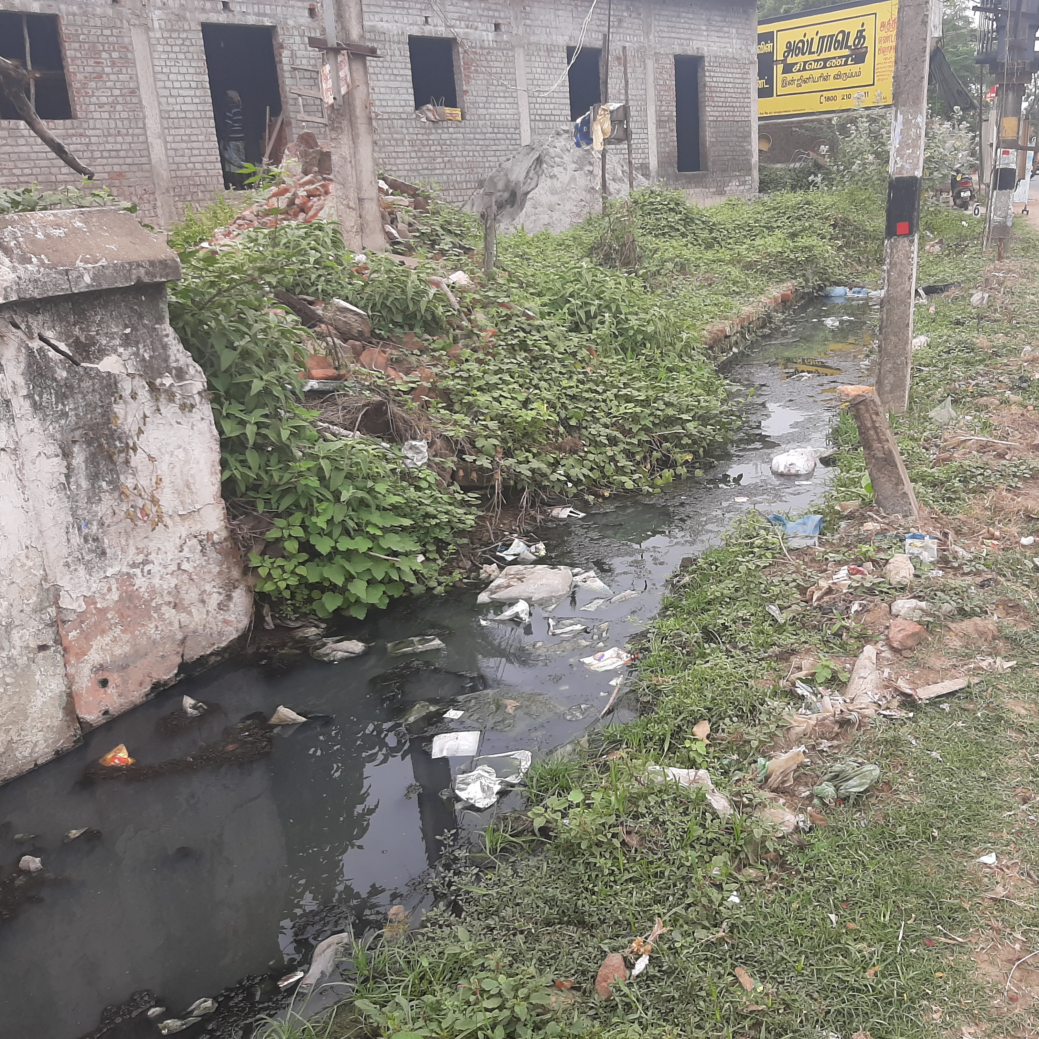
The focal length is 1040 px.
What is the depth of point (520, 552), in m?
4.57
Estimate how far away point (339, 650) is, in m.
3.70
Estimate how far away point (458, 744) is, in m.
3.09
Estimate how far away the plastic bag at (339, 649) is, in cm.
372.7
